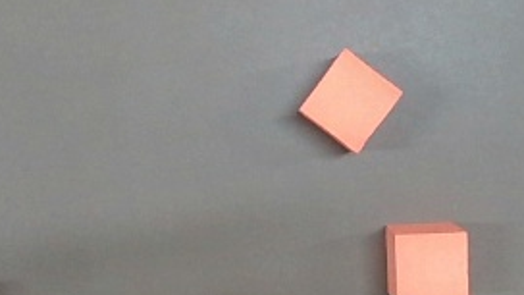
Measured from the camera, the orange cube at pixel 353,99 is 0.599 m away.
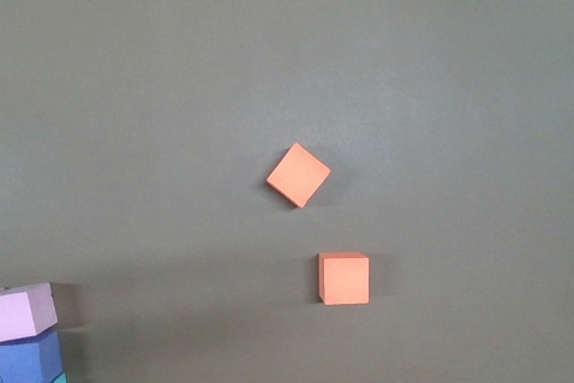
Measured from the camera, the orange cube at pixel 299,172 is 0.601 m away.
